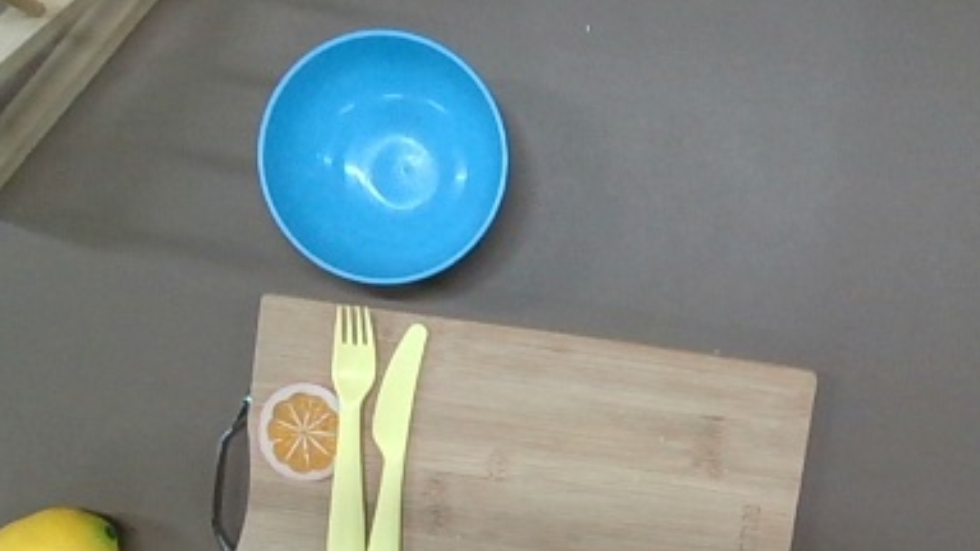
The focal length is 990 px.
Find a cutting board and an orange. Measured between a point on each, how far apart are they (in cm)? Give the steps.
Cutting board: pixel (603, 491), depth: about 59.1 cm
Orange: pixel (297, 417), depth: about 58.4 cm
Gap across the image: about 18.6 cm
Depth gap = 59.1 - 58.4 = 0.7 cm
Total distance = sqrt(gap across the image^2 + depth gap^2) = sqrt(18.6^2 + 0.7^2) = 18.6 cm
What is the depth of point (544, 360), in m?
0.583
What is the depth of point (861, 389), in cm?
59.8
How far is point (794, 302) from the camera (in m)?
0.593
